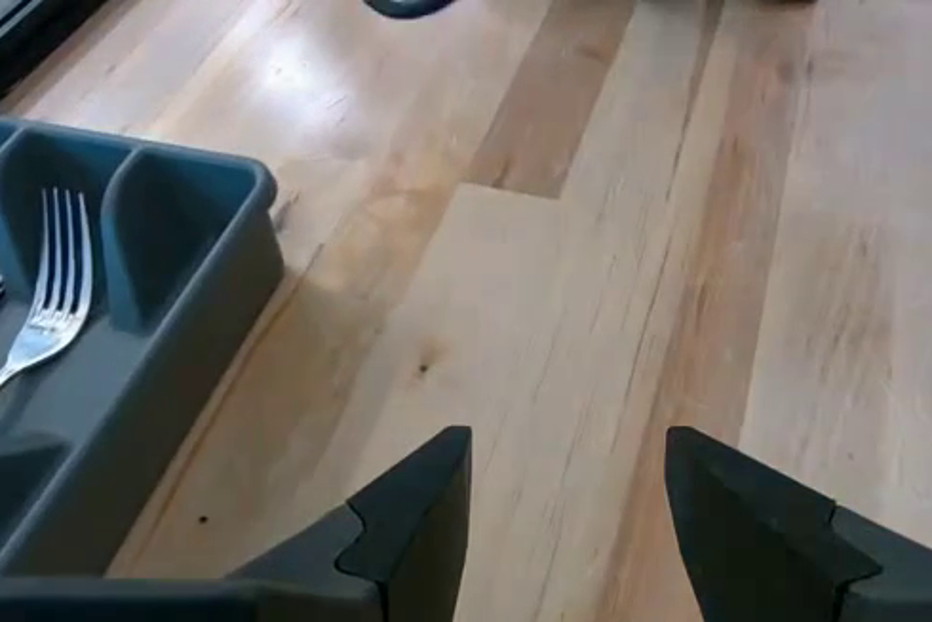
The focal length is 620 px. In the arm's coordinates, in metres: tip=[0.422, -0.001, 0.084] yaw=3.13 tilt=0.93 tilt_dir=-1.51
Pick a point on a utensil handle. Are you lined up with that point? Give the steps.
Utensil handle: at (2, 377)
Going straight down, the gripper lands at: (580, 571)
Gap right in the image ≈ -0.216 m
Gap up in the image ≈ 0.074 m
Image right, in the arm's axes = (cos(yaw), sin(yaw)) = (cos(3.13), sin(3.13)) = (-1.000, 0.012)
Image up, in the arm's axes = (-sin(yaw), cos(yaw)) = (-0.012, -1.000)
Move = gap right × image right + gap up × image up = -0.216 × (-1.000, 0.012) + 0.074 × (-0.012, -1.000) = (0.215, -0.077) m
Goal = tip + move = (0.422, -0.001) + (0.215, -0.077) = (0.637, -0.078) m
Length of the move = √(0.215² + (-0.077)²) = 0.228 m
Lined up (within 0.02 m)? 0.228 ≥ 0.02, so no
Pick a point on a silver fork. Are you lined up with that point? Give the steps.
Silver fork: at (61, 303)
Going straight down, the gripper lands at: (580, 571)
Gap right in the image ≈ -0.203 m
Gap up in the image ≈ 0.106 m
Image right, in the arm's axes = (cos(yaw), sin(yaw)) = (cos(3.13), sin(3.13)) = (-1.000, 0.012)
Image up, in the arm's axes = (-sin(yaw), cos(yaw)) = (-0.012, -1.000)
Move = gap right × image right + gap up × image up = -0.203 × (-1.000, 0.012) + 0.106 × (-0.012, -1.000) = (0.202, -0.108) m
Goal = tip + move = (0.422, -0.001) + (0.202, -0.108) = (0.624, -0.109) m
Length of the move = √(0.202² + (-0.108)²) = 0.229 m
Lined up (within 0.02 m)? 0.229 ≥ 0.02, so no
